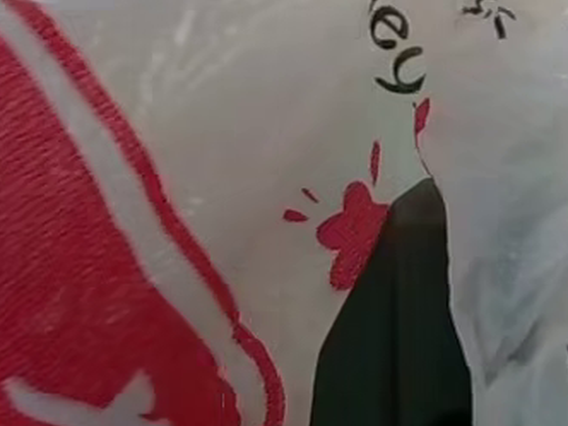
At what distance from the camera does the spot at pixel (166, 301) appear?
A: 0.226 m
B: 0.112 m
B
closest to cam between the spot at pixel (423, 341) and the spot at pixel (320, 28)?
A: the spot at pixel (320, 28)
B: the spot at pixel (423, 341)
B
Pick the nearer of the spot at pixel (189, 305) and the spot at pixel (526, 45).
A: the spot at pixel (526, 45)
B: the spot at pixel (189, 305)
A
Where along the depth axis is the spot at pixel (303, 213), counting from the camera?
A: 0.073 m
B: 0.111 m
B
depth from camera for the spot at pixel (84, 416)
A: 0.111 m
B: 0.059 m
A
